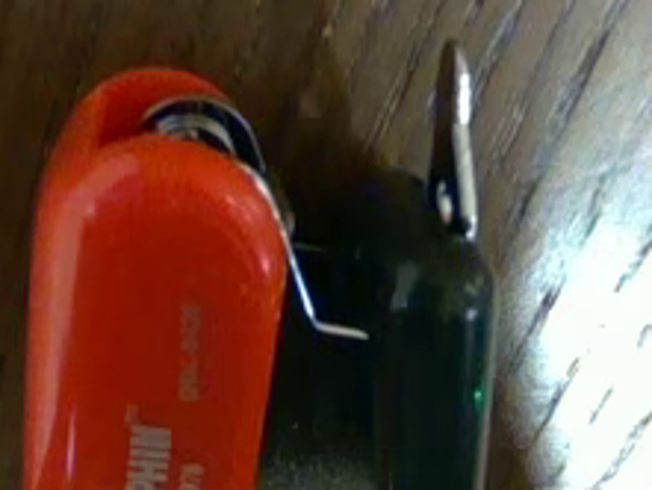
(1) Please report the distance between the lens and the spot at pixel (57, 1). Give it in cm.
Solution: Approx. 7.1 centimeters.
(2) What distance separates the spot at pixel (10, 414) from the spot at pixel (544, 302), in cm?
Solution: Approx. 4.8 centimeters.
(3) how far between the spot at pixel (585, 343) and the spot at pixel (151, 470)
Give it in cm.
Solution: Approx. 4.4 centimeters.
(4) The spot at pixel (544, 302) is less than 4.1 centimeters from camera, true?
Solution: No.
